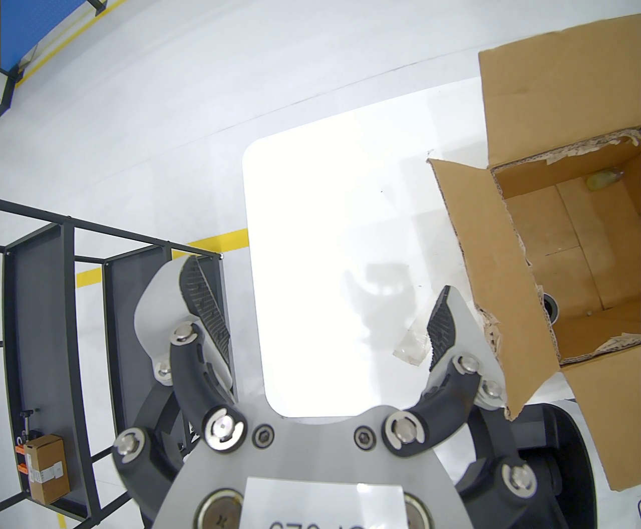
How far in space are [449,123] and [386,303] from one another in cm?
36.0

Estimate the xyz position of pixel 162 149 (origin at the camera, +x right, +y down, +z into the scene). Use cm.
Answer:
(-91.7, -74.2, 143.8)

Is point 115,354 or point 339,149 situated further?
point 115,354

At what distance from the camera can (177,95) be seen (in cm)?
146.2

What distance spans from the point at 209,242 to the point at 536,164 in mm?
1293

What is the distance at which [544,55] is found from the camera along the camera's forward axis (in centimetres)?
20.8

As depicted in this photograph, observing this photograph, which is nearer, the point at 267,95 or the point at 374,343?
the point at 374,343

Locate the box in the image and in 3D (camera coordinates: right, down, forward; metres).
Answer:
[502, 281], at (0.183, 0.012, 0.224)

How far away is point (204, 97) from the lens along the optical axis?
140.0cm

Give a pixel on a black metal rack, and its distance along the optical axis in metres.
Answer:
(51,326), 0.600 metres

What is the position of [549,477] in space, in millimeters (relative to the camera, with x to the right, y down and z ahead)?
(676, 590, 588)

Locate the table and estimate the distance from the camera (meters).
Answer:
(324, 199), 0.486 meters

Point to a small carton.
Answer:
(46, 469)

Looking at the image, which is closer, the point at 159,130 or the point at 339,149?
the point at 339,149

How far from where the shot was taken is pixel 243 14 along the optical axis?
1402 millimetres

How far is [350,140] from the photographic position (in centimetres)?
48.4

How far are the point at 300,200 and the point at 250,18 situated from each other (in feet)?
5.58

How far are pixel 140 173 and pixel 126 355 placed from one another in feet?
3.69

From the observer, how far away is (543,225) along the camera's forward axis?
0.38m

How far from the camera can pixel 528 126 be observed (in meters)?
0.24

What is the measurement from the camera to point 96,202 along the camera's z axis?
1.55 metres
